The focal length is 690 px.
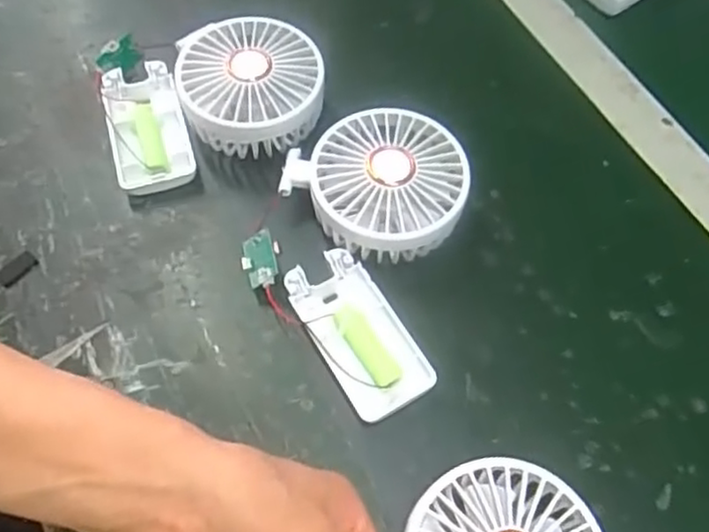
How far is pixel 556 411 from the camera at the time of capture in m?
0.362

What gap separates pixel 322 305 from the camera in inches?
15.20

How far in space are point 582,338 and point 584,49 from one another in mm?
224

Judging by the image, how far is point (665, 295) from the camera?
1.308 feet

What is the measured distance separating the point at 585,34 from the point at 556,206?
0.155 m

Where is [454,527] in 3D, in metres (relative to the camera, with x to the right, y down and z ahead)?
(0.042, 0.110, 0.293)

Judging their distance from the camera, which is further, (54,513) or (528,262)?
(528,262)

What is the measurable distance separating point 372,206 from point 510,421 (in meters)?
0.135

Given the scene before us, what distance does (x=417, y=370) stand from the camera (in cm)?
35.8

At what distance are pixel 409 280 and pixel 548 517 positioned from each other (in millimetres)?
148

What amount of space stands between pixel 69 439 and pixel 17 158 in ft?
0.743

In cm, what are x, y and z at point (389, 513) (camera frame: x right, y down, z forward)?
(1.7, 11.9, 33.6)

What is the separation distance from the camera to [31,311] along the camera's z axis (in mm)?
381

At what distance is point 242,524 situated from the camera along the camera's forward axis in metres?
0.265

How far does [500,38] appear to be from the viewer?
0.487m

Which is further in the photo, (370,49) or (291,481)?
(370,49)

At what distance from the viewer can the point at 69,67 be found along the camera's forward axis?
0.466 metres

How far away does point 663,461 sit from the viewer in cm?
35.4

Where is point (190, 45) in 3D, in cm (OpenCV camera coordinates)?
(-10.0, -13.5, 42.4)

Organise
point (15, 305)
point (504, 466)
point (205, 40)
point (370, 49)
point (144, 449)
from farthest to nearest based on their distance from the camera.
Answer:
point (370, 49)
point (205, 40)
point (15, 305)
point (504, 466)
point (144, 449)

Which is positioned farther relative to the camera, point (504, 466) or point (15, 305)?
point (15, 305)

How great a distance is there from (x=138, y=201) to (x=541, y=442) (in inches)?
10.46

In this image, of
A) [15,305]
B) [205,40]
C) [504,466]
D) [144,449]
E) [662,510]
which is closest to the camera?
[144,449]
